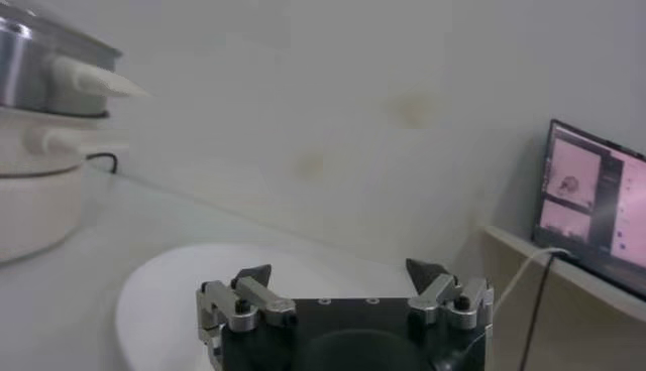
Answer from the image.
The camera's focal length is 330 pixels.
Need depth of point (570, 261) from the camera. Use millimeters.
521
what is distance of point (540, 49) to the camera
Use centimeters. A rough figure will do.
68
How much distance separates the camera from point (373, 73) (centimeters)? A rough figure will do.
66
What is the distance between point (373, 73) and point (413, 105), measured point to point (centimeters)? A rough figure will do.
10
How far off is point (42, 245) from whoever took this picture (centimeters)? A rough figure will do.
34
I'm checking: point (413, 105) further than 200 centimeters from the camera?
No.
